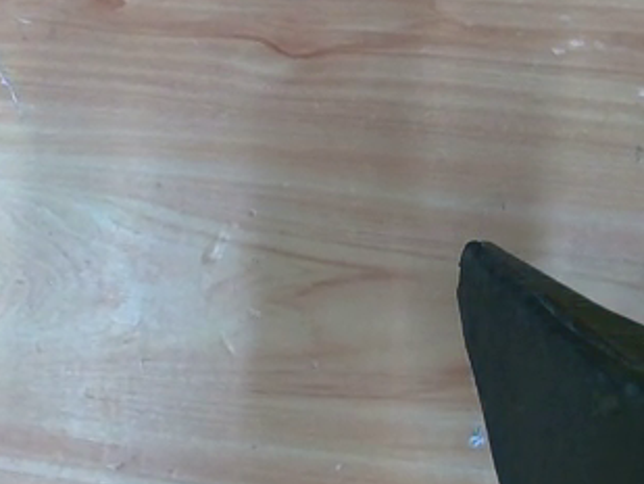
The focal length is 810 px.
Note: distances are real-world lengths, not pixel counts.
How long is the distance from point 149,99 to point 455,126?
90 mm

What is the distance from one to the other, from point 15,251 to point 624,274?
175 millimetres

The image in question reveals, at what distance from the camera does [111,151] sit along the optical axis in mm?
240

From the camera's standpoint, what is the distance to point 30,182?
24.3 centimetres

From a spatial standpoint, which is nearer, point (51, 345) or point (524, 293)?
point (524, 293)

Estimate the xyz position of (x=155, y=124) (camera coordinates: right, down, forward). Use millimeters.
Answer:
(-50, -35, 239)

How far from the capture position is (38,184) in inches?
9.54

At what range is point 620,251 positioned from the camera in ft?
0.744

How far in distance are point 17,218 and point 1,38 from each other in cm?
5.7

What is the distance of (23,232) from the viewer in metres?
0.243

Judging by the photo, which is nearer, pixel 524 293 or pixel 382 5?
pixel 524 293

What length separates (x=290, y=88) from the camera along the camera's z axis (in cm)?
23.4

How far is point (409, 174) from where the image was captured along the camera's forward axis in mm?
232

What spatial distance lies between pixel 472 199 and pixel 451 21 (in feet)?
0.166

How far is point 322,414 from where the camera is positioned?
0.235m

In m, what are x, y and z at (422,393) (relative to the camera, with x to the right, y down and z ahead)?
(0.027, 0.041, 0.233)

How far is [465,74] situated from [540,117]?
0.024 metres

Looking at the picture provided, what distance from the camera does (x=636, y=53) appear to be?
225 mm

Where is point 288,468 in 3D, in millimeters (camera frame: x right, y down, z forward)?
(-10, 63, 236)

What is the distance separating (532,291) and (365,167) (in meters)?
0.117
